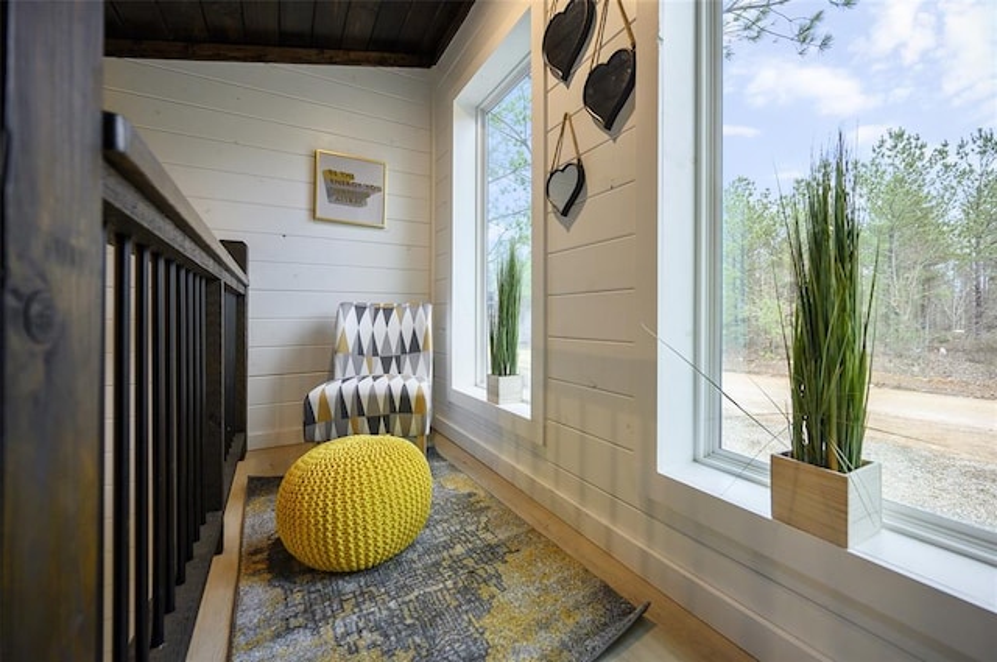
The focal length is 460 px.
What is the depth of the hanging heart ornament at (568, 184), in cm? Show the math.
Opposite edges: (581, 161), (552, 207)
True size ≈ 20.1 cm
Size in pixels = √((581 − 552)² + (207 − 161)²) = 54 px
Depth = focal length × true size ÷ size in pixels = 460 × 20.1 ÷ 54 = 171.2 cm
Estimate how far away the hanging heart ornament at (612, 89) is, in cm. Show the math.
Opposite edges: (633, 47), (593, 119)
True size ≈ 26.0 cm
Size in pixels = √((633 − 593)² + (119 − 47)²) = 82 px
Depth = focal length × true size ÷ size in pixels = 460 × 26.0 ÷ 82 = 145.9 cm
